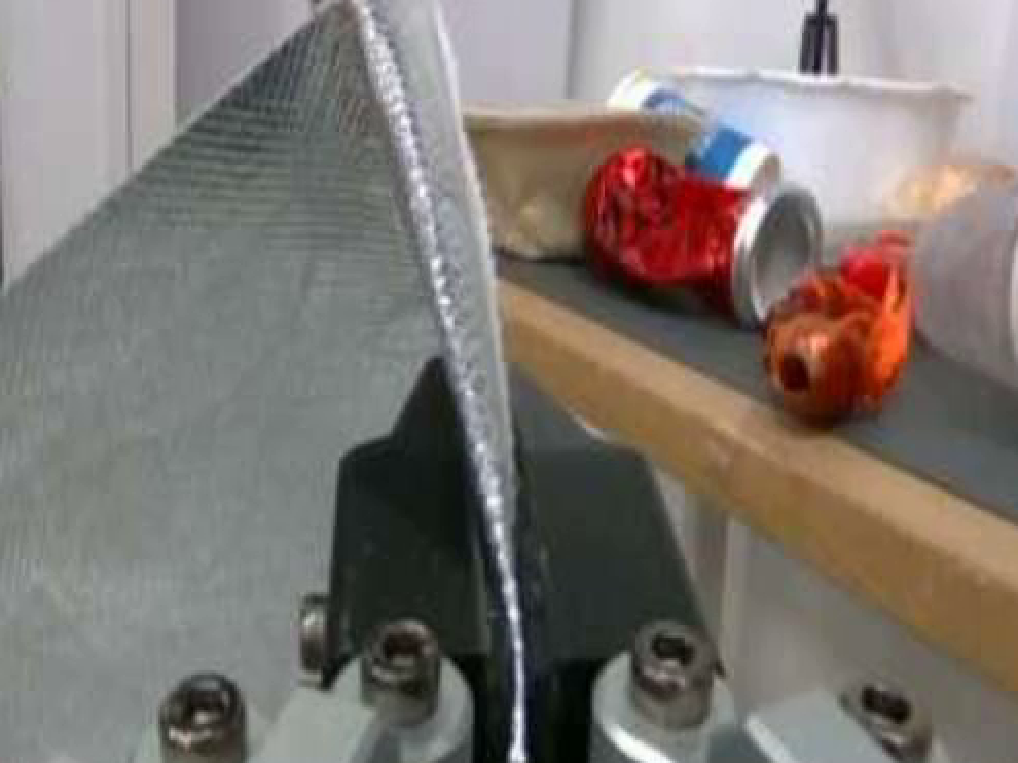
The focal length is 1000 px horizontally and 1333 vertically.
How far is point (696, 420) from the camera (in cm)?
36.2
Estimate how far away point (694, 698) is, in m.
0.094
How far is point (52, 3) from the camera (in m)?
1.171
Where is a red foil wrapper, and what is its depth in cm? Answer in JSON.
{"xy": [659, 227], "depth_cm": 52.1}
